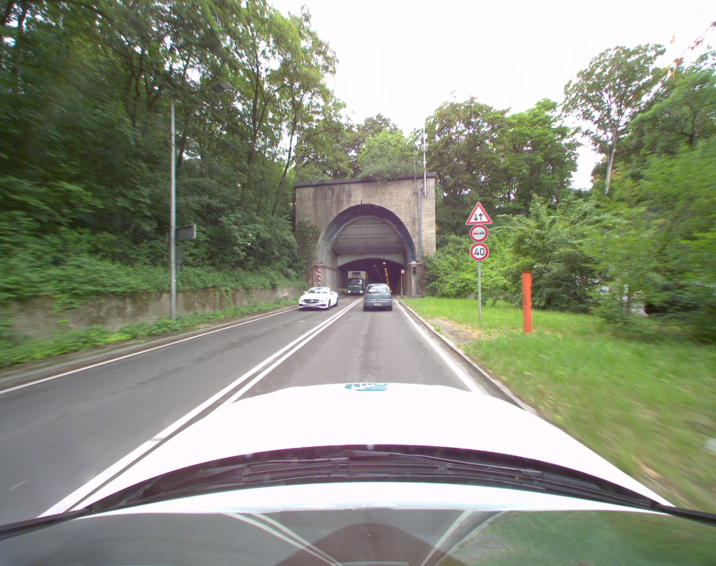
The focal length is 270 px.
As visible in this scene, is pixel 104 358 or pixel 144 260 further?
pixel 144 260

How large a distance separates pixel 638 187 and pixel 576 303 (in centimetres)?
719

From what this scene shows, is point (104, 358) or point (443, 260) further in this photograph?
point (443, 260)

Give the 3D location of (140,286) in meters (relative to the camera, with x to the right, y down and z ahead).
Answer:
(-7.28, 0.15, 8.76)

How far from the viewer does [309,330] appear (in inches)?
351

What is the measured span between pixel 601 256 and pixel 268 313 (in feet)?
43.8

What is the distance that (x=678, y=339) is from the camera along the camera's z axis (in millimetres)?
5609

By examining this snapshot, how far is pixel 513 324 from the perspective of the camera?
27.4 feet

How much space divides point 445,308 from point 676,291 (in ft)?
29.5

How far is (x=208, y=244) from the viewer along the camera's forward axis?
15.2 metres

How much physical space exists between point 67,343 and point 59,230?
17.0ft

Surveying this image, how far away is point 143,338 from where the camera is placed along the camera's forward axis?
7358mm

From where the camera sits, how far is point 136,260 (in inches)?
412

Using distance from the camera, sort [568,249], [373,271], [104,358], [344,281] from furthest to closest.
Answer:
[373,271] → [344,281] → [568,249] → [104,358]

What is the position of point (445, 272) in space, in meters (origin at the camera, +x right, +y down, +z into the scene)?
(7.98, -0.88, 26.02)

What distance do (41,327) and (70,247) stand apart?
3018 millimetres

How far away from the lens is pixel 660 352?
4.57 meters

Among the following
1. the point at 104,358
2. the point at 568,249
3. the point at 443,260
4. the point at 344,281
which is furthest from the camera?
the point at 344,281

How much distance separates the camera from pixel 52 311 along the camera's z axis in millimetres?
6421

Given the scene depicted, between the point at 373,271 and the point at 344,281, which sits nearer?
the point at 344,281

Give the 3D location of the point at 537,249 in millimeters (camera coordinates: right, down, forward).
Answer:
(8377, -1533, 12895)

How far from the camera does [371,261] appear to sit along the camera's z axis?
147ft

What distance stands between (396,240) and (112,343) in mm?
30736
